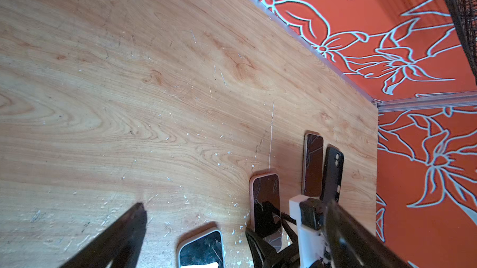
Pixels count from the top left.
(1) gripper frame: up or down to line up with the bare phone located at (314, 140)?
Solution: down
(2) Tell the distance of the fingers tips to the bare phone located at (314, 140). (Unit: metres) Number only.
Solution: 0.432
